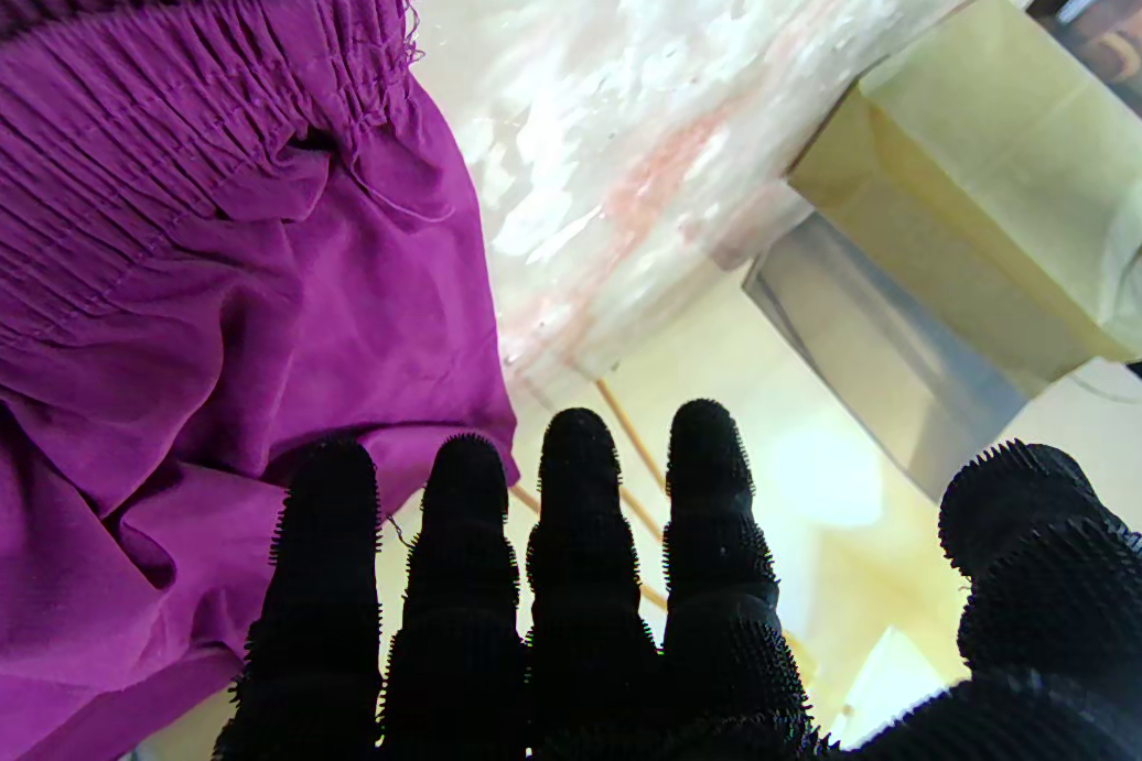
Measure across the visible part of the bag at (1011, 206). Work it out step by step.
True size ≈ 21.9 cm
Edge pixels: (922, 304), (1113, 95)
Apparent size = √((1113 - 922)² + (304 - 95)²) = 283 px
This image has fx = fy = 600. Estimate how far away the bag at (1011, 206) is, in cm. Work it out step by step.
Depth = focal length × true size / apparent size = 600 × 21.9 / 283 = 46.4 cm
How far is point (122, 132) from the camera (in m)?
0.090
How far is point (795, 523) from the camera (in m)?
0.714
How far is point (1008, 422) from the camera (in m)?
0.815
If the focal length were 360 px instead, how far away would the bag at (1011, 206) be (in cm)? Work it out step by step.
Depth = focal length × true size / apparent size = 360 × 21.9 / 283 = 27.9 cm
